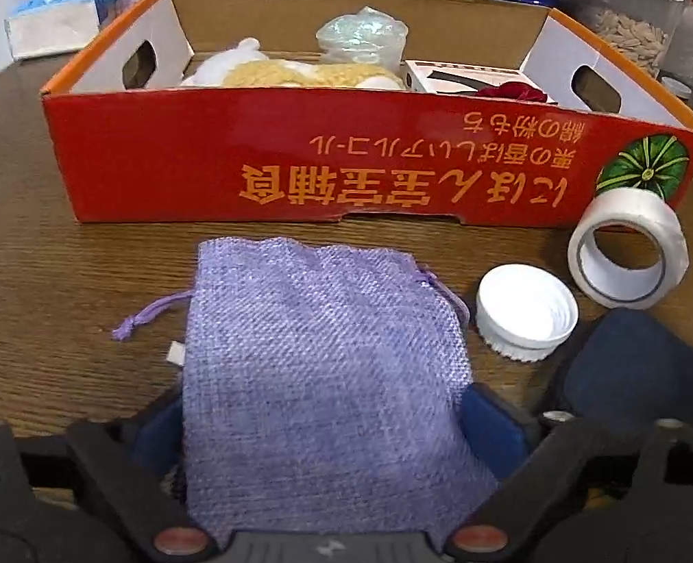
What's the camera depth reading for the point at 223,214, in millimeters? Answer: Roughly 230 millimeters.
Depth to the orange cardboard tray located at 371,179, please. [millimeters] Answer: 221 millimeters or so.
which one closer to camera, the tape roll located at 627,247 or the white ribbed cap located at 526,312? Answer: The nearer one is the white ribbed cap.
